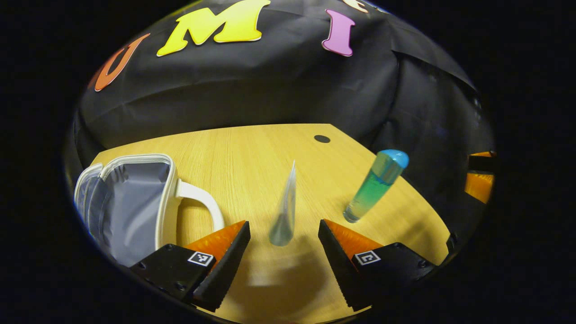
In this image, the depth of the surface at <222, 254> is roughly 7.3cm.
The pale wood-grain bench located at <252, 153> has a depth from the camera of 32.0cm.
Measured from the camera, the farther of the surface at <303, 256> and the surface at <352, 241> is the surface at <303, 256>.
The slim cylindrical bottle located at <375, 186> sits 14.4cm from the camera.
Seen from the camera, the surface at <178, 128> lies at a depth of 34.9cm.
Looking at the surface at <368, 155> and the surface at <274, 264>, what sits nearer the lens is the surface at <274, 264>.
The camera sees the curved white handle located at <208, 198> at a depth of 16.4cm.
